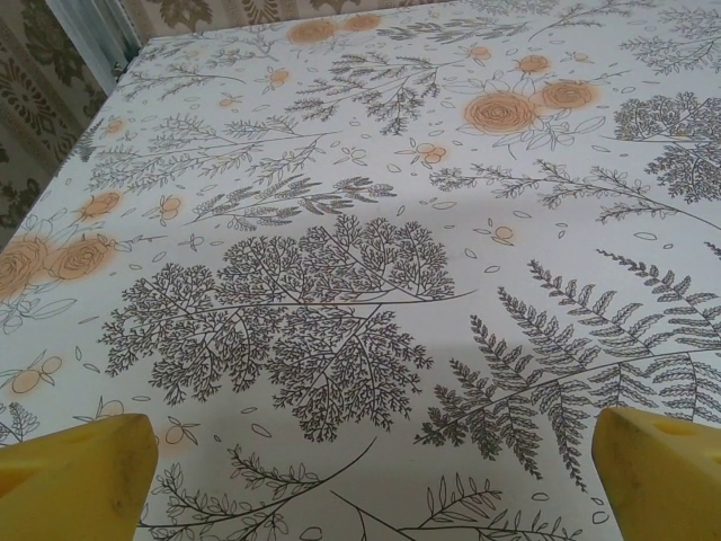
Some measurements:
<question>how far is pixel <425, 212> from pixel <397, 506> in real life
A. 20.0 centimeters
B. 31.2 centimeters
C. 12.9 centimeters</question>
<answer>C</answer>
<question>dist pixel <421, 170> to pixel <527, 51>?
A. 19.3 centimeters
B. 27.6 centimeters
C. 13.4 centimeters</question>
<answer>C</answer>
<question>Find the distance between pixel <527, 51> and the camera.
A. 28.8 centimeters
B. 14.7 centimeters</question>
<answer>A</answer>
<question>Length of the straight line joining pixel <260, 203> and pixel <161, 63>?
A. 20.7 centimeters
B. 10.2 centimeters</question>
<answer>A</answer>
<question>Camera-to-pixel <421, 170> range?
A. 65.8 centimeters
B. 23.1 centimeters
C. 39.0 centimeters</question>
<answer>B</answer>
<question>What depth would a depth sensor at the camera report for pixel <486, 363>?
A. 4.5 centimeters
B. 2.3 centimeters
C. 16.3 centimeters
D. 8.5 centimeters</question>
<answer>C</answer>
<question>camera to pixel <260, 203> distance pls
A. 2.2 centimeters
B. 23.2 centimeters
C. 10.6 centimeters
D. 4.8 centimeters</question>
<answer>B</answer>
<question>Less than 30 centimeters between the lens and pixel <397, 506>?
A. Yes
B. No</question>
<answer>A</answer>
